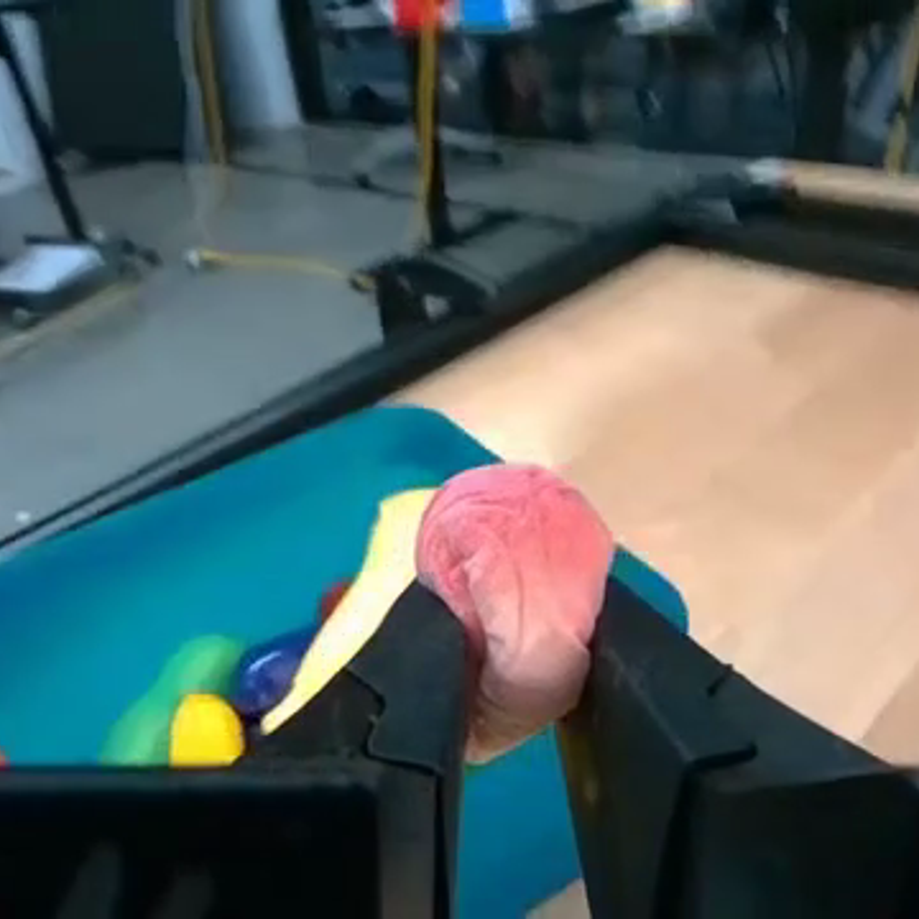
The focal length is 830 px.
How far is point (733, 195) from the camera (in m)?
0.511
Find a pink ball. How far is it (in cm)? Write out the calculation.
Position in the image: (516, 545)
Edges: (491, 467), (559, 715)
Size in the image = √((559 - 491)² + (715 - 467)²) = 257 px
Actual size ≈ 2.7 cm
Depth = focal length · actual size / size in the image = 830 · 2.7 / 257 = 8.7 cm
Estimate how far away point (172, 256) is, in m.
3.458
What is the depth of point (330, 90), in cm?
441.7
